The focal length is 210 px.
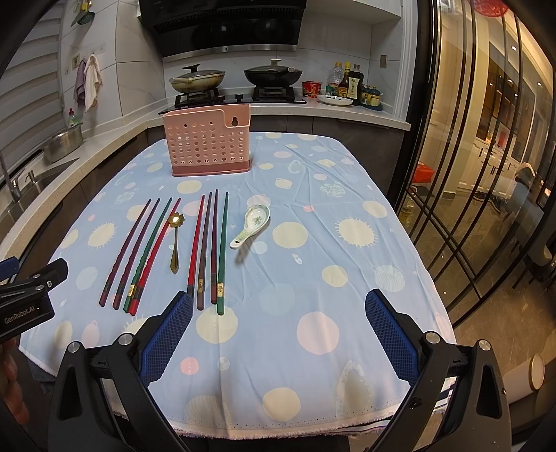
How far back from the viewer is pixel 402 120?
88.7 cm

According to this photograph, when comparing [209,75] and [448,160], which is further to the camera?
[209,75]

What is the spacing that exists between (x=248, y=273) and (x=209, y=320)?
7.7cm

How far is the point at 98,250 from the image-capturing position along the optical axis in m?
0.27

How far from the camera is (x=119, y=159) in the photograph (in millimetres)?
635

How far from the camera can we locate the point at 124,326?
0.611ft

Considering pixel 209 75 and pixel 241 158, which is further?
pixel 209 75

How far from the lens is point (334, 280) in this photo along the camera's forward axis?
25.7 centimetres

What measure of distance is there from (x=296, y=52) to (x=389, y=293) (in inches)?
59.12

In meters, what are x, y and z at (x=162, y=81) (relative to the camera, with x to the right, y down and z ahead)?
(-0.808, -1.050, 1.045)

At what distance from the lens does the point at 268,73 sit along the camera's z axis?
2.830ft

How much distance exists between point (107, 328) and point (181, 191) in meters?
0.29

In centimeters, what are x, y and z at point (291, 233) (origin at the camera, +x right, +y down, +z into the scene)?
(1.7, 0.0, 31.5)

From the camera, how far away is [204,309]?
0.22 m

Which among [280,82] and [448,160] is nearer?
[448,160]

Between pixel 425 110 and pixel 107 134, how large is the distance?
5.124 ft

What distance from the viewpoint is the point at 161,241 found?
292 mm
